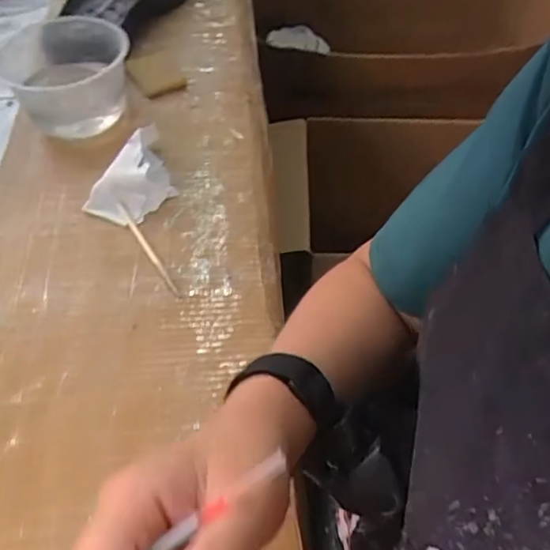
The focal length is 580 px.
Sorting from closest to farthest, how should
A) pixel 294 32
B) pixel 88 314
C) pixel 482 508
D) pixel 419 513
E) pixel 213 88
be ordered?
1. pixel 482 508
2. pixel 419 513
3. pixel 88 314
4. pixel 213 88
5. pixel 294 32

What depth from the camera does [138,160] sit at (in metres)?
0.533

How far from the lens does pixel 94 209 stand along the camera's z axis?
535 millimetres

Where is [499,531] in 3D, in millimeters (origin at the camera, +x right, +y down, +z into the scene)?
(84, 95, 215)

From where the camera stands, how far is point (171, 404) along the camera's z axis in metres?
0.425

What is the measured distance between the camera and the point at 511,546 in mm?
211

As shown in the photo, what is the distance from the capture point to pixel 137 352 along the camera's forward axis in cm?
44.8

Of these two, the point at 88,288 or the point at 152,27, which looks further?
the point at 152,27

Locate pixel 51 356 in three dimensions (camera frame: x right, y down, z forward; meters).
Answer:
(-0.172, 0.063, 0.445)

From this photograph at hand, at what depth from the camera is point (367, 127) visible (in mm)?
1074

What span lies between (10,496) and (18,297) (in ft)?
0.542

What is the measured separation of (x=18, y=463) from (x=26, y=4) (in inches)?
25.65

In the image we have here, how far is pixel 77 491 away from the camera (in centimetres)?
38.4

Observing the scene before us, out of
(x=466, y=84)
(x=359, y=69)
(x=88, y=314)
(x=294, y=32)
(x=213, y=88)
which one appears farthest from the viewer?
(x=294, y=32)

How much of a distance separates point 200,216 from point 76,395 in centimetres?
20.1

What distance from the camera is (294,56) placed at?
1.053m

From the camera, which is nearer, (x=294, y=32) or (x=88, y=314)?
(x=88, y=314)

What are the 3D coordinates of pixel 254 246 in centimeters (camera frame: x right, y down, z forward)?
(-1.9, -2.6, 52.7)

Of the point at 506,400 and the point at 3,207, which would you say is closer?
the point at 506,400

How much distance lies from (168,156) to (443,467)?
435 millimetres

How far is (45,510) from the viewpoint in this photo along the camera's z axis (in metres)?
0.376

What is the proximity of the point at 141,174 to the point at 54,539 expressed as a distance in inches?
12.06

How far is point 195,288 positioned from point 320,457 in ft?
0.804
